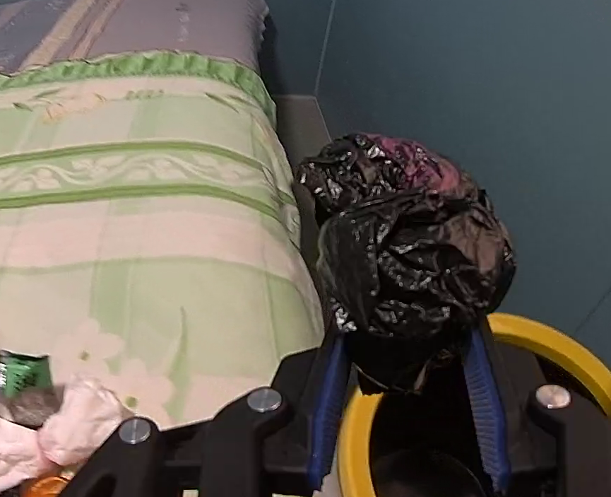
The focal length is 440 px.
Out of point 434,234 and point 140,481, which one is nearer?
point 140,481

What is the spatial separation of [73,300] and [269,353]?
0.641ft

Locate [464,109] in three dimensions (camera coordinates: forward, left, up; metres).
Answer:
(0.691, -0.271, 0.243)

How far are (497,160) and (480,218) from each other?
0.578 m

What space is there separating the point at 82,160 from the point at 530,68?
618 millimetres

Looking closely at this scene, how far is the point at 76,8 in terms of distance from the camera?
1098mm

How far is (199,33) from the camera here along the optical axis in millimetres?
947

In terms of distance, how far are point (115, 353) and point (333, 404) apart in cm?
30.5

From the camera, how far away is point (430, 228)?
103mm

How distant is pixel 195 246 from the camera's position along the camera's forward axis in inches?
16.51

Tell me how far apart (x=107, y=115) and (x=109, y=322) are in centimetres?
35.2

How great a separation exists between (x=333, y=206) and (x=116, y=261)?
13.55 inches

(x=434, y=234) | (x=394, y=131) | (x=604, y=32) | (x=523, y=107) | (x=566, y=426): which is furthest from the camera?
(x=394, y=131)

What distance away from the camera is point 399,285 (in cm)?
10.0

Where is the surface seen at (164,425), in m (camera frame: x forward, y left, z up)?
(0.295, 0.110, -0.131)

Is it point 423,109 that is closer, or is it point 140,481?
point 140,481

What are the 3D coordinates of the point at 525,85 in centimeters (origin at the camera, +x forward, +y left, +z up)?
(52.4, -30.5, 23.1)

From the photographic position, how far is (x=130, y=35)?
917 mm

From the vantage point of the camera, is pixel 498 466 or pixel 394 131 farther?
pixel 394 131

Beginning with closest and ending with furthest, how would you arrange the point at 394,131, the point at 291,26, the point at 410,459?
the point at 410,459 → the point at 394,131 → the point at 291,26

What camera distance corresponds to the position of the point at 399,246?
102 mm

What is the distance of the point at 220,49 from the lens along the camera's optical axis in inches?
35.10

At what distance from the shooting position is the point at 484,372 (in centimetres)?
8.3
